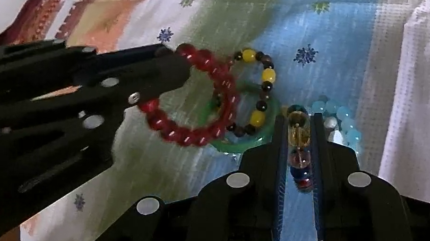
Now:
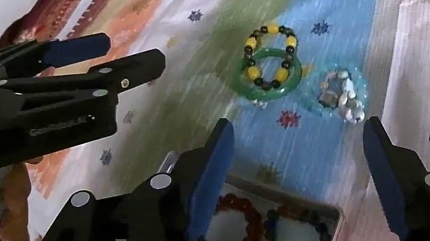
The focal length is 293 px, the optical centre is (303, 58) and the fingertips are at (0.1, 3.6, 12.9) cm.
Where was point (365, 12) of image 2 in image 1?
[362, 34]
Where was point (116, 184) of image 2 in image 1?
[91, 232]
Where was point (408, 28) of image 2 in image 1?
[415, 57]
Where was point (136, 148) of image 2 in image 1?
[105, 198]
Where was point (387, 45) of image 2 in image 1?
[387, 83]
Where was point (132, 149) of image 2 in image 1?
[102, 198]
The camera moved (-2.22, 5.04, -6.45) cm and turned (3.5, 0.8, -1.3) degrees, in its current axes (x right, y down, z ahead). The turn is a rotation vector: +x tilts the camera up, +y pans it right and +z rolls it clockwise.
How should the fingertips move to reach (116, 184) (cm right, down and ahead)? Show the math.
Match in image 1: (91, 232)
Lens distortion: too large to triangulate
Estimated depth ~ 25.1 cm
Right of the camera ~ -20.4 cm
Down from the camera ~ 13.8 cm
Offset = (right, down, depth) - fingertips = (-20.4, 13.8, 25.1) - (0.1, 3.6, 12.9) = (-20.5, 10.2, 12.2) cm
Between the fingers? no
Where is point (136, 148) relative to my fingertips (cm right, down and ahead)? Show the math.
Match in image 1: (105, 198)
Lens distortion: too large to triangulate
Estimated depth ~ 27.7 cm
Right of the camera ~ -18.6 cm
Down from the camera ~ 10.0 cm
Offset = (right, down, depth) - fingertips = (-18.6, 10.0, 27.7) - (0.1, 3.6, 12.9) = (-18.7, 6.4, 14.8) cm
Between the fingers? no
